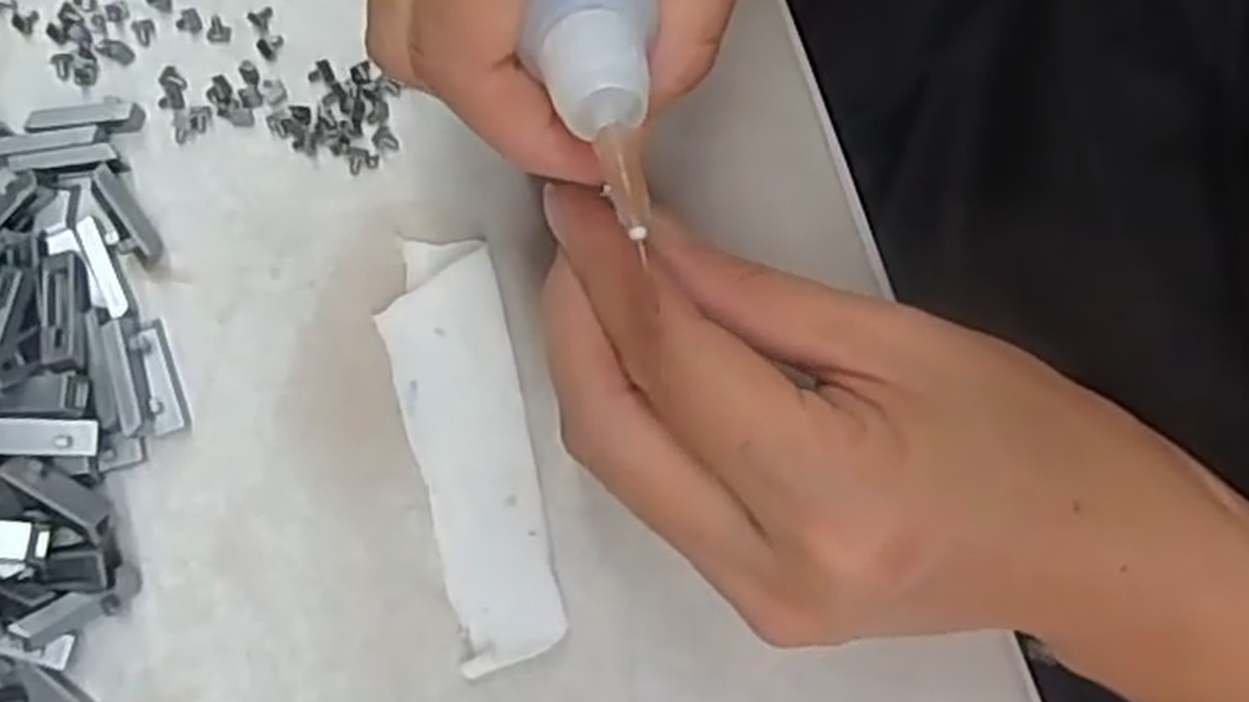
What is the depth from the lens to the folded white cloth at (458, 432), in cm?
22.7
